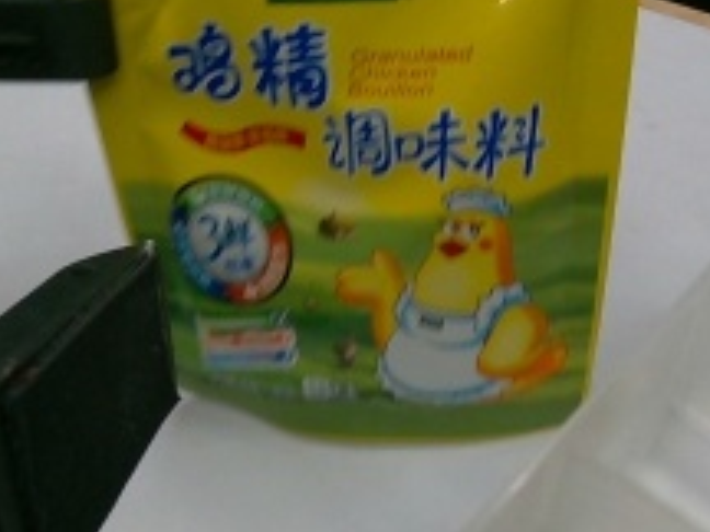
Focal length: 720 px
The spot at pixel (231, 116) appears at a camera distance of nineteen centimetres.
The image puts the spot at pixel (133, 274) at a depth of nine centimetres.
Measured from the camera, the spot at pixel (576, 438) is nineteen centimetres away.
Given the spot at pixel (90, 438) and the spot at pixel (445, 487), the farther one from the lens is the spot at pixel (445, 487).
